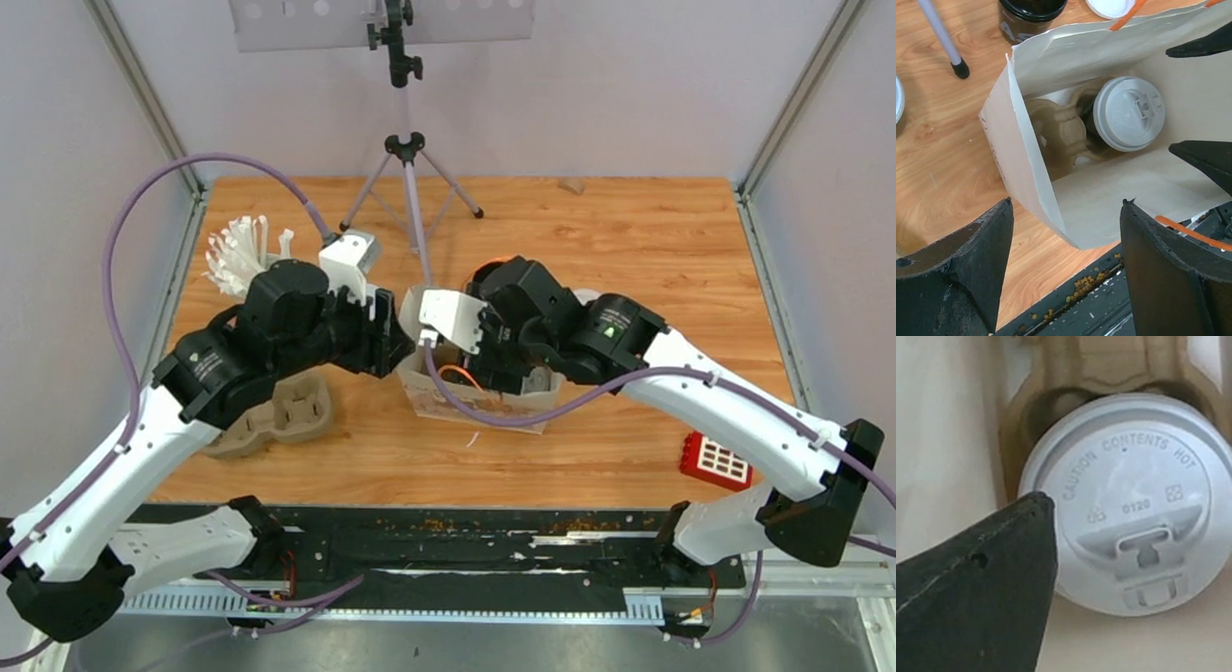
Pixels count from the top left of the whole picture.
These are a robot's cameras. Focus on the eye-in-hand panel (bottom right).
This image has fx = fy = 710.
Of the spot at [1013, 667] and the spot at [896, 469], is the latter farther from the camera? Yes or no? Yes.
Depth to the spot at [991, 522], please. Approximately 134 millimetres.
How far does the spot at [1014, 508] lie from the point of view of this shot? Approximately 140 millimetres.
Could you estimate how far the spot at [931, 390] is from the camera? Approximately 207 millimetres.
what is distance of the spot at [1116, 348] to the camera Approximately 314 millimetres.
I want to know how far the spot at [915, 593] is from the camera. Approximately 100 millimetres.
